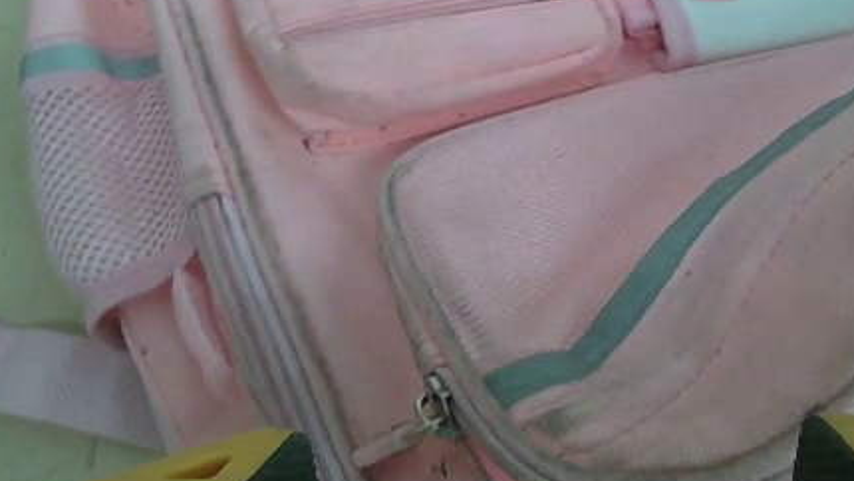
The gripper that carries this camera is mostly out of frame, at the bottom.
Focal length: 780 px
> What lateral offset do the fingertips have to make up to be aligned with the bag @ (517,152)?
My estimate is 1.1 cm to the left.
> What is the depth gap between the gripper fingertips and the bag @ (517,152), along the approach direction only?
Close to 11.7 cm.
